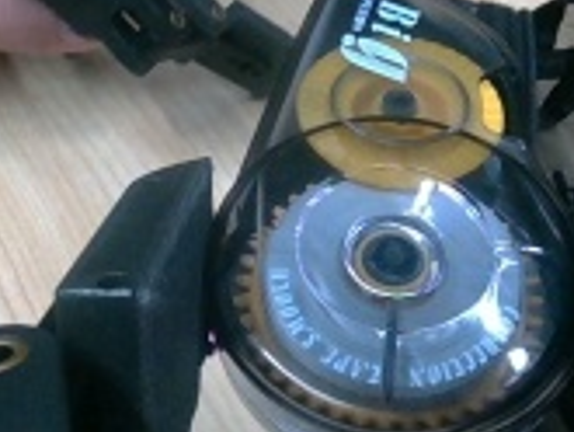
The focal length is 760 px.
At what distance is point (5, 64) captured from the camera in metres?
0.27

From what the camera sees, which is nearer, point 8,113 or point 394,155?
point 394,155

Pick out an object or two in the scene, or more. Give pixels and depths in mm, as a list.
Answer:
- correction tape dispenser (391,256): 89 mm

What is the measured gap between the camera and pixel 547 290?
0.289 ft

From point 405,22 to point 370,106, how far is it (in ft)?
0.06

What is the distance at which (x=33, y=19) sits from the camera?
0.717 ft

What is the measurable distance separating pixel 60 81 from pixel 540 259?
212 mm

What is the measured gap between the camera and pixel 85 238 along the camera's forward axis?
0.23 metres

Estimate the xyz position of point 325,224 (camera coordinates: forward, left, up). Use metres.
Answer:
(0.091, -0.005, -0.001)

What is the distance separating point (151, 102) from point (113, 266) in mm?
195

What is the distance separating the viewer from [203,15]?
8.62 inches

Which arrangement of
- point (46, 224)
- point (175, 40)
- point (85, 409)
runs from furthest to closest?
point (46, 224) > point (175, 40) > point (85, 409)

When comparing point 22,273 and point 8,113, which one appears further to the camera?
point 8,113

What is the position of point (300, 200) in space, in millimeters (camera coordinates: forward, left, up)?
(93, -2, 2)

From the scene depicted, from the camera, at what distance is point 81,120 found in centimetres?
25.6

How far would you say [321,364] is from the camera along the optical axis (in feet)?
0.28

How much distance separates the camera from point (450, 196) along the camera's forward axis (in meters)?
0.09
